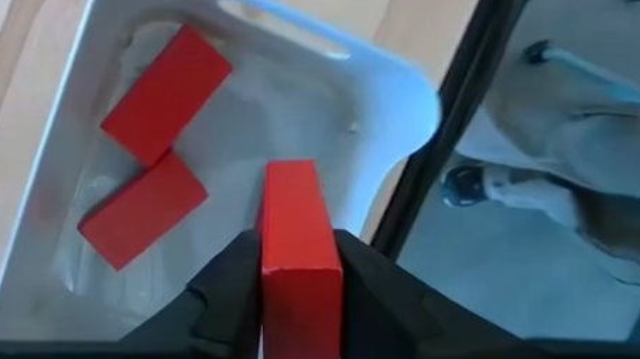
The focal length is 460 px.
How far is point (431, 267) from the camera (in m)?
1.211
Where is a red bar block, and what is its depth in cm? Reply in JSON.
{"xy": [300, 256], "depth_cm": 8.7}
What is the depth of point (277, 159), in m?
0.255
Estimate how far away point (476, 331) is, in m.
0.062
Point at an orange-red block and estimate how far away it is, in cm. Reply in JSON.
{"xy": [149, 205], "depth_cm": 22.9}
